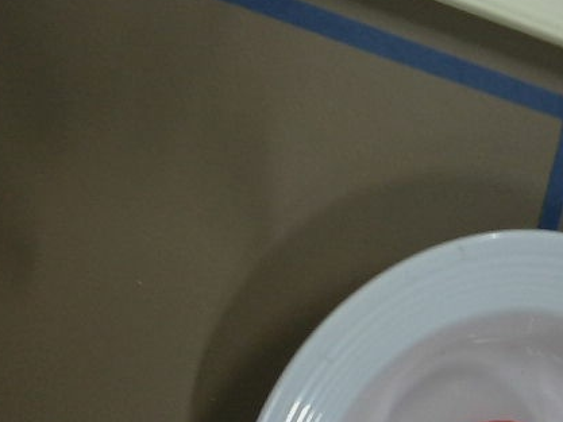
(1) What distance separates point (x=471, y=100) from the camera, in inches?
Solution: Approximately 10.4 in.
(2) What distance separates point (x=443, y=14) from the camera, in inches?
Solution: Approximately 10.3 in.
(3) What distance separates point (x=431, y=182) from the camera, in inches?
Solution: Approximately 10.3 in.
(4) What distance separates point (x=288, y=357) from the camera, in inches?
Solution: Approximately 9.9 in.
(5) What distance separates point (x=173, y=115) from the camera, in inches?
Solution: Approximately 9.4 in.
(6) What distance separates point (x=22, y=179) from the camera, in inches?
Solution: Approximately 9.0 in.
